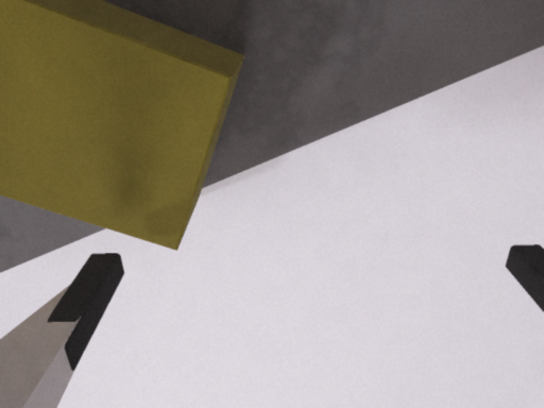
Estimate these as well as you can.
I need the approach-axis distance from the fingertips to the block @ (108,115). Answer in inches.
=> Close to 0.5 in.
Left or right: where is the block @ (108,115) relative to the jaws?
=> That's left.
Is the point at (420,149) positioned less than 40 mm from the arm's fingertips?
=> No
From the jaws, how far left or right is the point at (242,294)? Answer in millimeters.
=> Just about 25 mm to the left.
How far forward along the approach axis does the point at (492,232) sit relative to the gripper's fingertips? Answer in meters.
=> 0.048 m forward.
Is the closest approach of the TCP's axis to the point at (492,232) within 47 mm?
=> No
